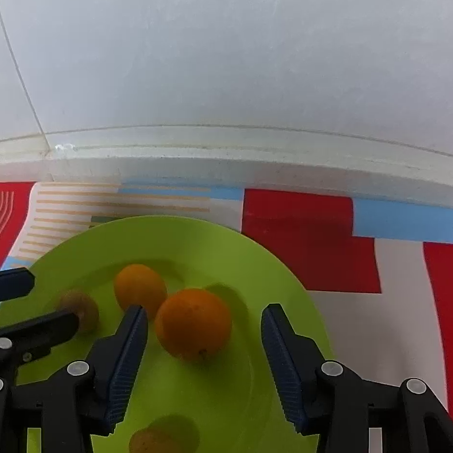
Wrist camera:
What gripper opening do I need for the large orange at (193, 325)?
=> around 3.8 cm
